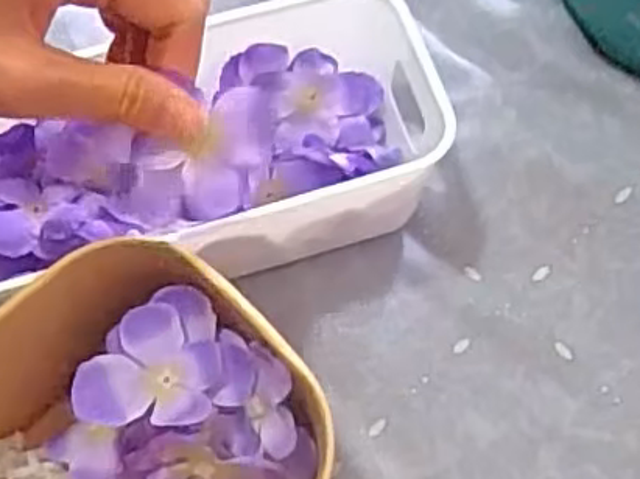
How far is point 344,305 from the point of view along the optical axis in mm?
359

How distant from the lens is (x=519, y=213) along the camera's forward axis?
0.369 m

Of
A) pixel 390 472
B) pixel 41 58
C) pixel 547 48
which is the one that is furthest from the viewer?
pixel 547 48

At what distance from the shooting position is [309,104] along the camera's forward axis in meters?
0.379

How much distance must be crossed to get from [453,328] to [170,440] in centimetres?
12.3

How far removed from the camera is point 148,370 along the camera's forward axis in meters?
0.304

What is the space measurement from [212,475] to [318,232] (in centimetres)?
9.9

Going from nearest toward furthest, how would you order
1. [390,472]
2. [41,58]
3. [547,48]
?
[41,58], [390,472], [547,48]

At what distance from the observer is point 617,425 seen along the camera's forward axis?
13.43 inches

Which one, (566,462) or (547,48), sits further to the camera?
(547,48)

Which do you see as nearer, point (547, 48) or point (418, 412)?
point (418, 412)

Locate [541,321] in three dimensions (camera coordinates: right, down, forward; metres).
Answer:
(0.086, 0.032, 0.355)

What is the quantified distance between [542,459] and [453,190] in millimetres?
112

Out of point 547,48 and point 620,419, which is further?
point 547,48

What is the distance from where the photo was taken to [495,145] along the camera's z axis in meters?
0.376

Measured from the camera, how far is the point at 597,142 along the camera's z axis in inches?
14.76

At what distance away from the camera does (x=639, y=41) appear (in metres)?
0.369

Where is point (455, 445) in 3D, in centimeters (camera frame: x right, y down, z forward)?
(5.0, 7.7, 34.0)

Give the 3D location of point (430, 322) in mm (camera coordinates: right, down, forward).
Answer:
(43, 33, 356)

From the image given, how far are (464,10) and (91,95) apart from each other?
0.204m

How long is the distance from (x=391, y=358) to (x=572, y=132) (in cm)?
12.1

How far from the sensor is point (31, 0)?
247 millimetres

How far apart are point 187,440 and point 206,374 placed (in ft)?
0.079
